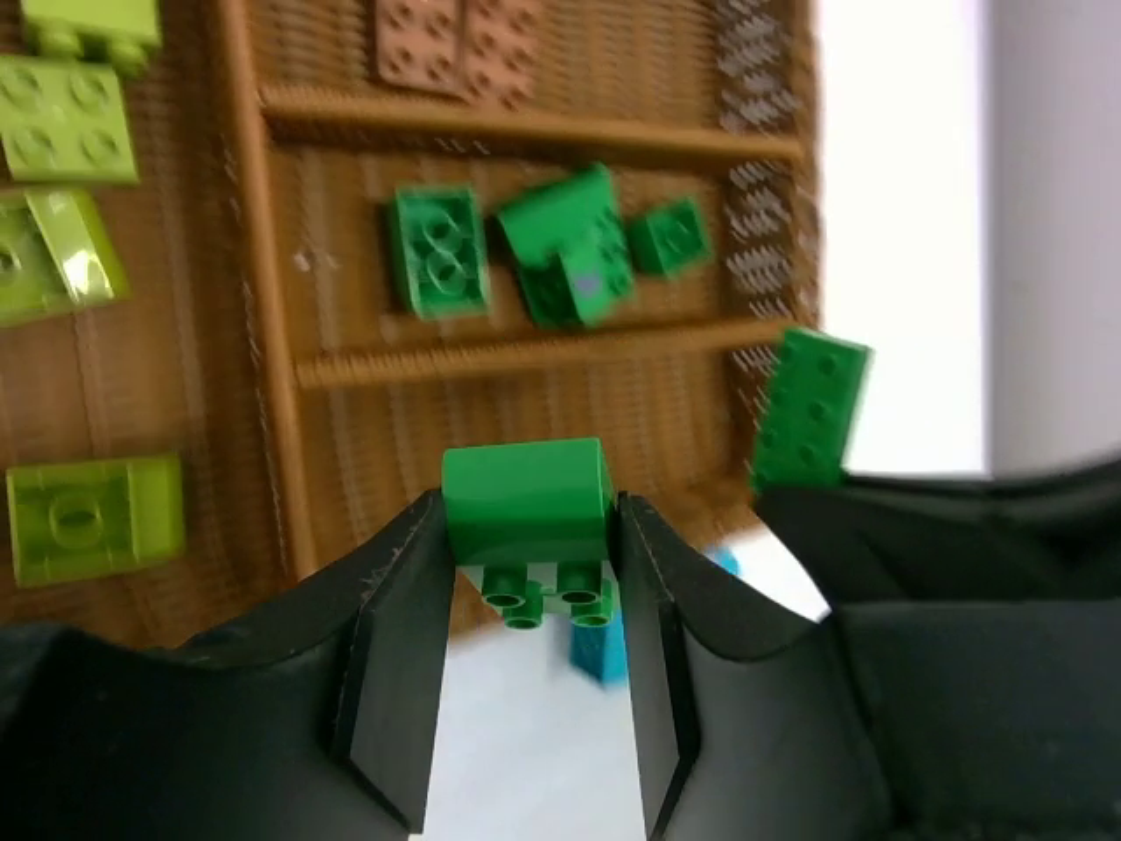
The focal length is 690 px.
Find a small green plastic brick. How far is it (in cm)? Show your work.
Pixel: (91, 517)
Opposite edges: (92, 463), (101, 575)
Size in pixels = sqrt((101 - 92)^2 + (575 - 463)^2) = 112 px
Physical size ≈ 3.5 cm
Depth = focal length * physical size / size in pixels = 690 * 3.5 / 112 = 21.6 cm
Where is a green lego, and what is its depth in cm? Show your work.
Pixel: (818, 375)
Opposite edges: (793, 483), (826, 336)
Size in pixels = sqrt((826 - 793)^2 + (483 - 336)^2) = 151 px
Physical size ≈ 5.1 cm
Depth = focal length * physical size / size in pixels = 690 * 5.1 / 151 = 23.3 cm
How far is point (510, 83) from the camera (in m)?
0.289
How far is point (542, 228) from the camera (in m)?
0.279
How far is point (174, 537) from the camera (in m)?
0.229
